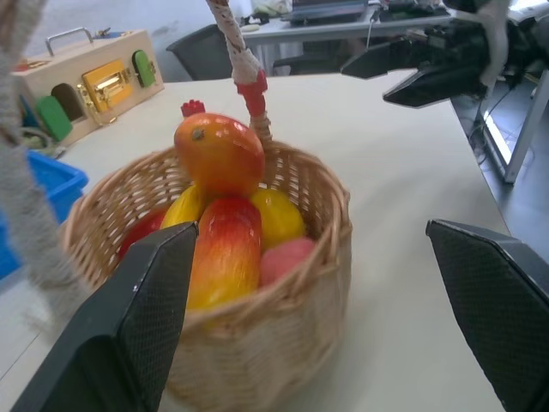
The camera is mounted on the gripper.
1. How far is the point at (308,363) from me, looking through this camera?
7.5 inches.
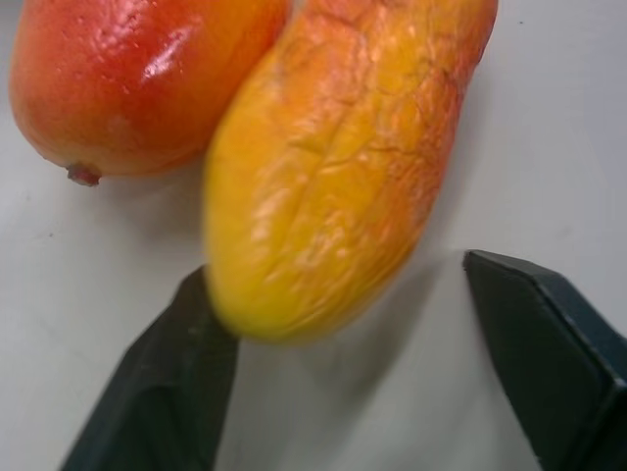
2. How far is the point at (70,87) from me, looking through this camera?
3.1 inches.
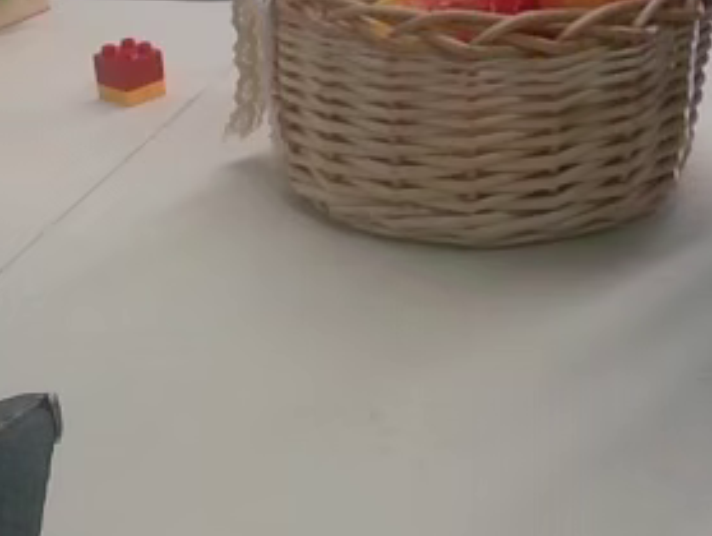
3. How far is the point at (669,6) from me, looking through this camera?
16.0 inches.
